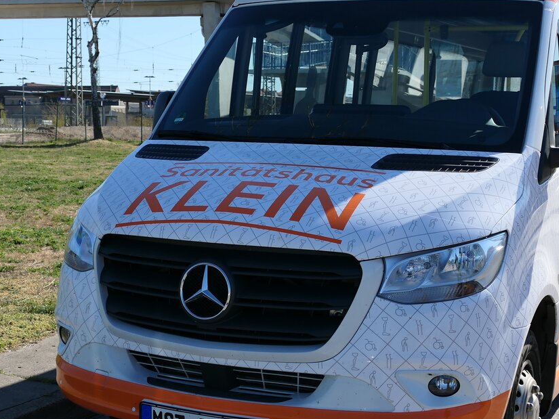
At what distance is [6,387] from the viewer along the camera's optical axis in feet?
16.8

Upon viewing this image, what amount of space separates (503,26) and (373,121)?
0.84 metres

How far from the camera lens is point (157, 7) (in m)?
41.1

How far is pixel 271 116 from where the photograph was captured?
180 inches

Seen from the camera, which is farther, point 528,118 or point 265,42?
point 265,42

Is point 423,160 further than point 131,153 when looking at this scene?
No

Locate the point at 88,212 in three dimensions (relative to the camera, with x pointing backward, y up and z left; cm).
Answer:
(-399, -1, 85)

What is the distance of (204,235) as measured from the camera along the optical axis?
353 cm

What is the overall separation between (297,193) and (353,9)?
155 cm

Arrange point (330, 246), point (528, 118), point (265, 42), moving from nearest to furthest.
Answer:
point (330, 246), point (528, 118), point (265, 42)

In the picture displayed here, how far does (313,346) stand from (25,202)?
1148cm

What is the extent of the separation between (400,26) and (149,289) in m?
2.00

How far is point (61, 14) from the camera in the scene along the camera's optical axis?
42.9 meters

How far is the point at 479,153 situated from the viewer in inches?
154

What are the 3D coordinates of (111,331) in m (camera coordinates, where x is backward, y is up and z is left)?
(-3.74, -0.51, 0.70)

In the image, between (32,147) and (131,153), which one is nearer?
(131,153)

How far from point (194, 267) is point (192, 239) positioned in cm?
11

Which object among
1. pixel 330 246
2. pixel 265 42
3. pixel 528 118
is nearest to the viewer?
pixel 330 246

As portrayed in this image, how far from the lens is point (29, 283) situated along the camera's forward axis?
7.94 meters

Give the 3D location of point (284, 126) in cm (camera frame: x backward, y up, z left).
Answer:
(-442, 42, -3)

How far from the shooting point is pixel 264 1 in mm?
5050

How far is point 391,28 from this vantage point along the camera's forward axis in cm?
464

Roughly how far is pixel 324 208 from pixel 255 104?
1.38 m
